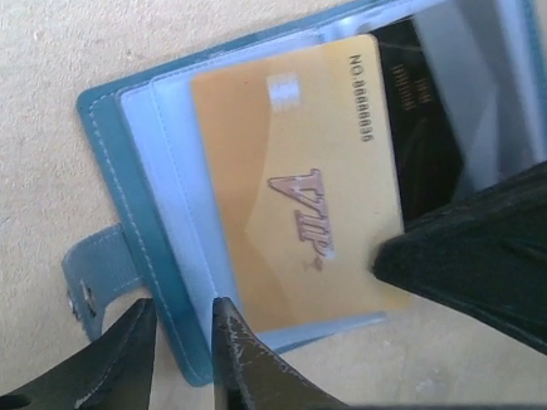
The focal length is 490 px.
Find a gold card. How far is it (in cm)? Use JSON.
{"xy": [294, 122], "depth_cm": 14.9}
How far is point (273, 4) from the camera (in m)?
0.154
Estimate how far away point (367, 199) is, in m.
0.157
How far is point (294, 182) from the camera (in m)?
0.153
